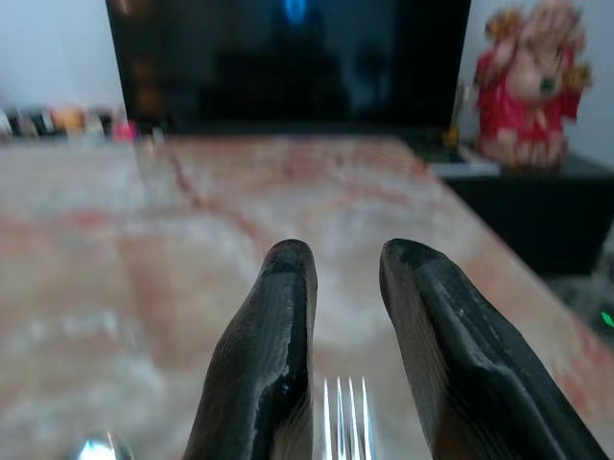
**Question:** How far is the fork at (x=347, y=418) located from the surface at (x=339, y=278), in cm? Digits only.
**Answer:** 12.4

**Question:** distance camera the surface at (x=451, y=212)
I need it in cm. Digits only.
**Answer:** 42.1

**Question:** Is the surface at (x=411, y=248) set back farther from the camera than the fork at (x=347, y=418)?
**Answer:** No

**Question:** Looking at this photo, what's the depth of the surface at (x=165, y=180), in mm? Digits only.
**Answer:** 512

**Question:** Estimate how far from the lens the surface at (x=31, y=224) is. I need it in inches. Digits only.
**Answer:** 15.4

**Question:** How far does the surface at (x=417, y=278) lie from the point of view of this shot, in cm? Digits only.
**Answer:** 7.5

